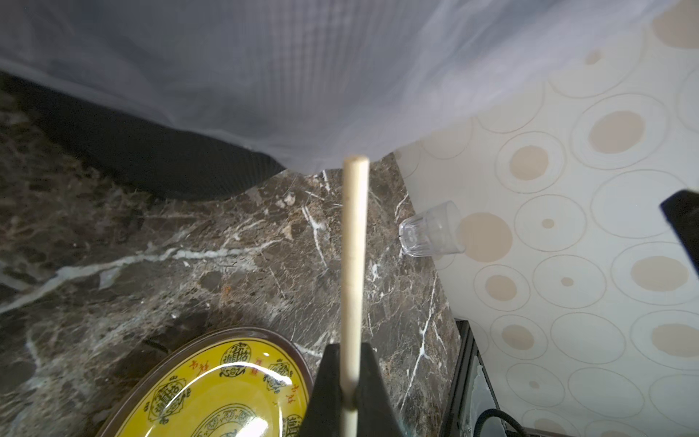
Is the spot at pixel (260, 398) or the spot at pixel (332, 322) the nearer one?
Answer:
The spot at pixel (260, 398) is the nearer one.
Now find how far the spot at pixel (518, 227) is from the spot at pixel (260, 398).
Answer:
The distance is about 20.2 inches.
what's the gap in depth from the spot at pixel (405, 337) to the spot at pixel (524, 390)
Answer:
7.4 inches behind.
